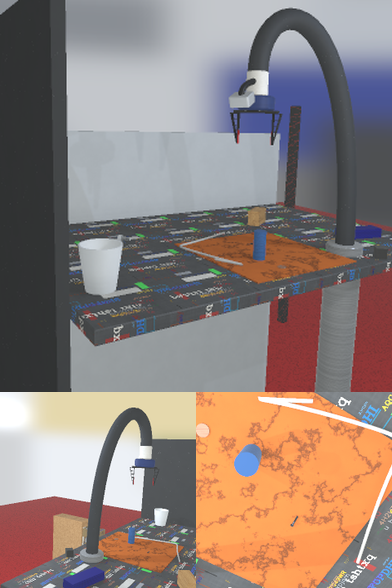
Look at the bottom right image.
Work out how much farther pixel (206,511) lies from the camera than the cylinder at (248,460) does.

3.4 inches

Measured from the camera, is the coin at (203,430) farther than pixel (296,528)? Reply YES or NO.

NO

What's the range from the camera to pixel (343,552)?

16.3 inches

